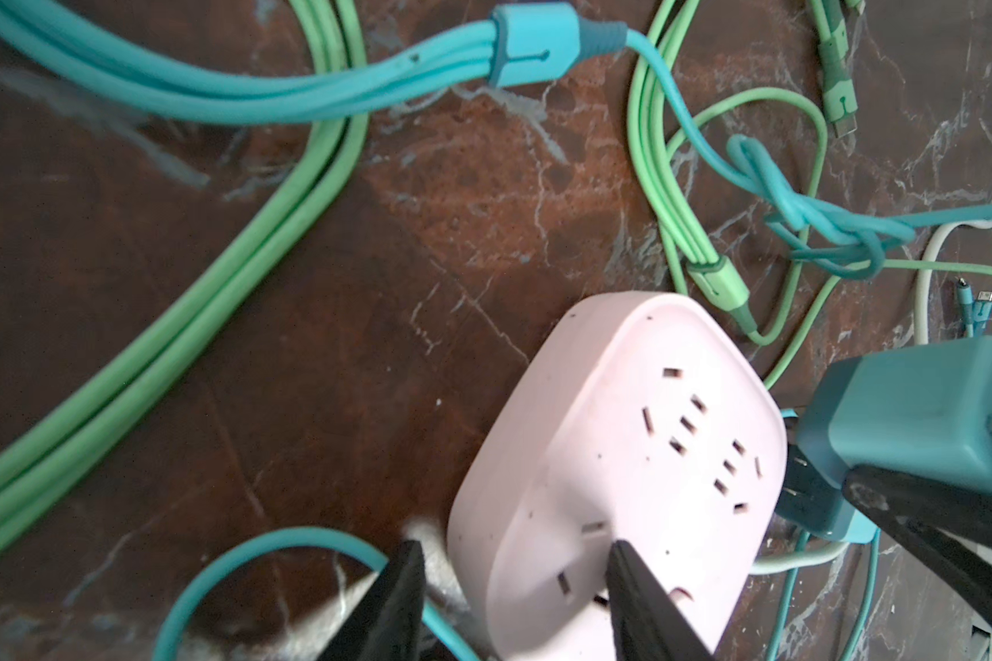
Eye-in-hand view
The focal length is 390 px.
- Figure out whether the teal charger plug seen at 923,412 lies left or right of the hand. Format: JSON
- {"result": "right"}
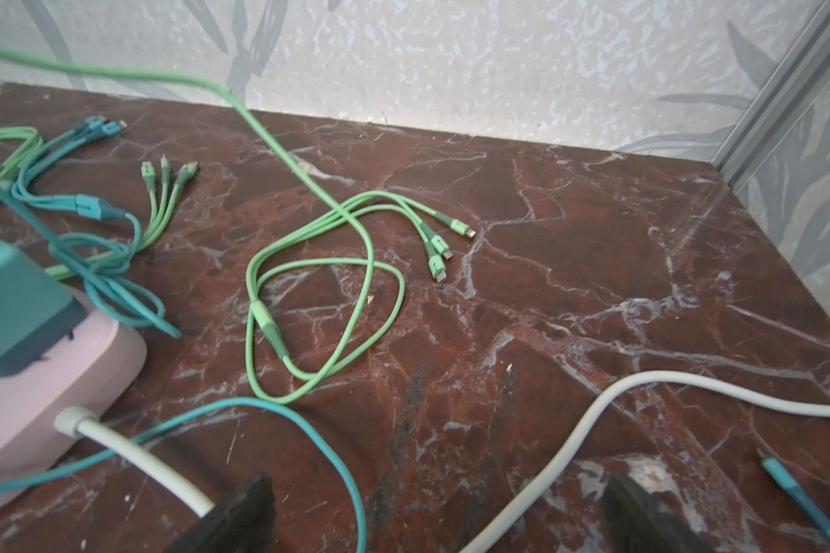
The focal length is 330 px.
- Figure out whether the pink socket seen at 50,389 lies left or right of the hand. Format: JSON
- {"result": "left"}
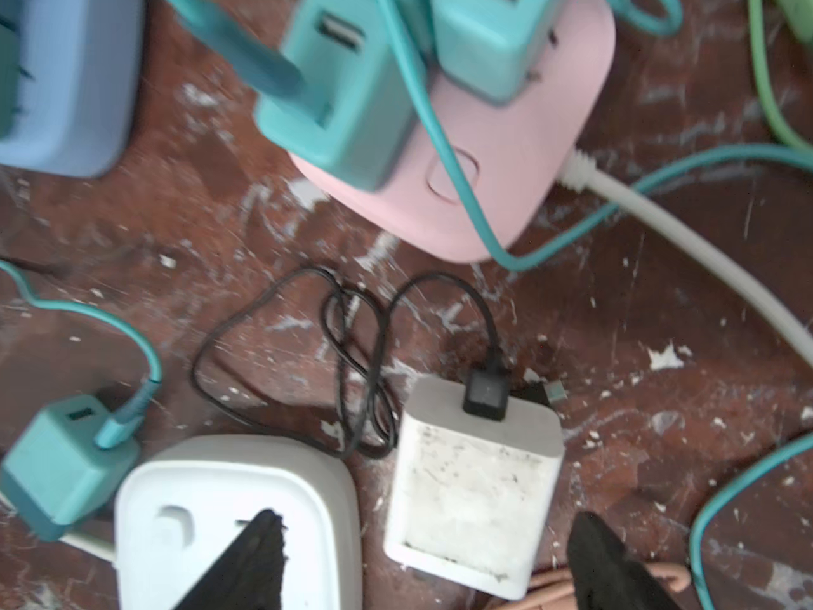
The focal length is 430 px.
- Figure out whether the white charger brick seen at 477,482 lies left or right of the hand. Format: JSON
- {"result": "right"}
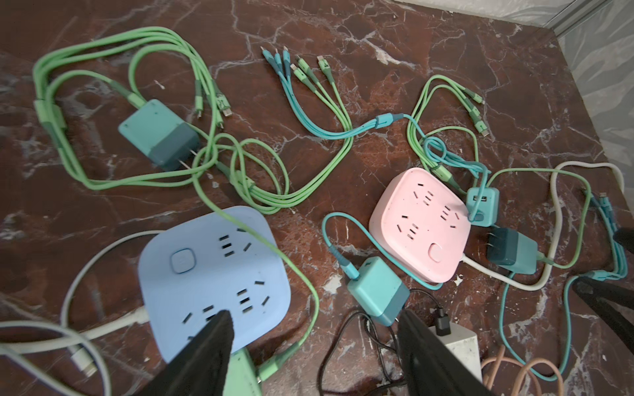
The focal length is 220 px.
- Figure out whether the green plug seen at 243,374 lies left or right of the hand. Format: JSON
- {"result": "left"}
